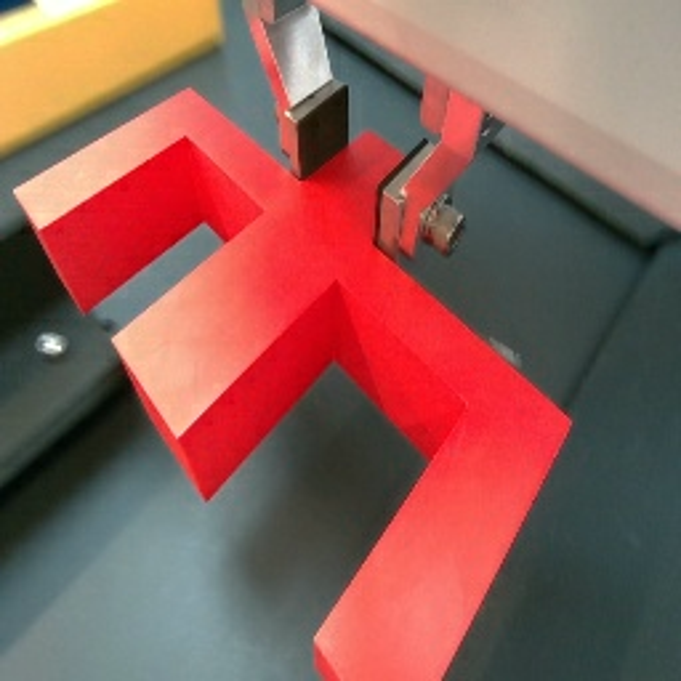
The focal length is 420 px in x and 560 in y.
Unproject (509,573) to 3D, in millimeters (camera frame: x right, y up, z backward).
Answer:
(70, -69, -163)

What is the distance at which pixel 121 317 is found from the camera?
0.761 feet

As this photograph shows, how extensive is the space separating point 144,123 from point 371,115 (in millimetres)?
217

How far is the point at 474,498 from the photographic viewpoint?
0.301 ft

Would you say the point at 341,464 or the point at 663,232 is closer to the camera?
the point at 341,464

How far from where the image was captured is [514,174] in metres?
0.306

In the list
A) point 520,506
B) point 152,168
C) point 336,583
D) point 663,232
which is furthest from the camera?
point 663,232

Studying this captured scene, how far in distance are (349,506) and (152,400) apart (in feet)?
0.367

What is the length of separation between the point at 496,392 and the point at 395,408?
3.3 centimetres

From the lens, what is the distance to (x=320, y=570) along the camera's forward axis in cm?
17.7

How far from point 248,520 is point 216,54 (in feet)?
1.033

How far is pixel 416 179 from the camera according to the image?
0.371 feet

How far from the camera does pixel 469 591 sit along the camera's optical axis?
8.3cm

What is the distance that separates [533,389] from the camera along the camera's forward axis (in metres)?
0.105

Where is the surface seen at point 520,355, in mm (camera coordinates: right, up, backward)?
(105, -6, -232)

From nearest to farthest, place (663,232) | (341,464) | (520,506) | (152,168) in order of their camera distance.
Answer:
1. (520,506)
2. (152,168)
3. (341,464)
4. (663,232)

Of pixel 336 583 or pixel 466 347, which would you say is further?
pixel 336 583

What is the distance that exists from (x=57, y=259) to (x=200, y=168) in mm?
54

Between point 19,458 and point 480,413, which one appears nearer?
point 480,413

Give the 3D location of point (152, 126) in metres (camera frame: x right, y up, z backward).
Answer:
(-0.068, 0.060, -0.155)

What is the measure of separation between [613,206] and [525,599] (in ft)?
0.727

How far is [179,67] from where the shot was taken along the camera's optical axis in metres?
0.352

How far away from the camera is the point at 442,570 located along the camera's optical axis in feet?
0.277
